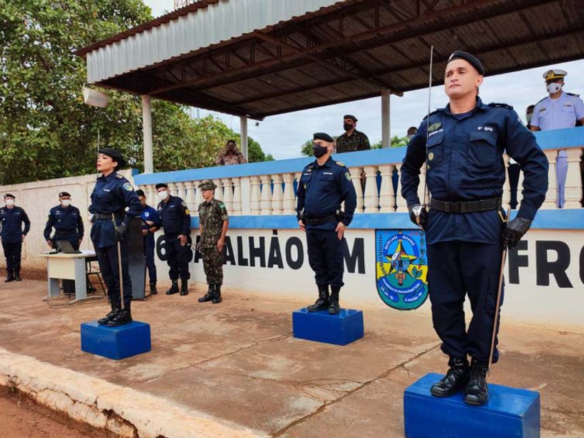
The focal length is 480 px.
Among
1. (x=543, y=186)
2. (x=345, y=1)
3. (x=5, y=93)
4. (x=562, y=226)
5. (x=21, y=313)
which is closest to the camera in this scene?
(x=543, y=186)

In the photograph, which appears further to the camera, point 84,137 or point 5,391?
point 84,137

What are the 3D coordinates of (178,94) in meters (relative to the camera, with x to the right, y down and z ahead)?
(-2.38, -2.62, 10.11)

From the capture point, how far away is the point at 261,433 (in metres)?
2.71

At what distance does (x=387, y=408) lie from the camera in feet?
9.82

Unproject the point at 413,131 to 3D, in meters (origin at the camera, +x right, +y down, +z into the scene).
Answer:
(1.96, -1.42, 7.75)

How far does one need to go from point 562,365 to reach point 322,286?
2115mm

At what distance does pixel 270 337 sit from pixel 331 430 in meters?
2.15

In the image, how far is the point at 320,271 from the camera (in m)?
4.76

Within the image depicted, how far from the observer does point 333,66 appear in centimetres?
881

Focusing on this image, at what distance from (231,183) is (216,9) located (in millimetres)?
2504

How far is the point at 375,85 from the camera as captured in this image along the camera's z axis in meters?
10.1

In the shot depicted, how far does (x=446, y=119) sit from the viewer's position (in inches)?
102

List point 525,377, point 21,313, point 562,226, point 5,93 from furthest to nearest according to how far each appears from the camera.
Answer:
1. point 5,93
2. point 21,313
3. point 562,226
4. point 525,377

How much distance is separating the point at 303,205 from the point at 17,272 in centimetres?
802

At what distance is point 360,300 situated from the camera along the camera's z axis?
5.91 metres

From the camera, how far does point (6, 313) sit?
6729 millimetres

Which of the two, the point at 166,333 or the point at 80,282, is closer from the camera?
the point at 166,333

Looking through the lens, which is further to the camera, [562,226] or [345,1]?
[345,1]

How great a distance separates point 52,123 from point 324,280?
9.70 m

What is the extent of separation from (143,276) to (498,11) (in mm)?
6477

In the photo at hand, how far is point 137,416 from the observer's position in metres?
3.00

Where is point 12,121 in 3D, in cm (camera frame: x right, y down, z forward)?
(-658, -230, 1138)
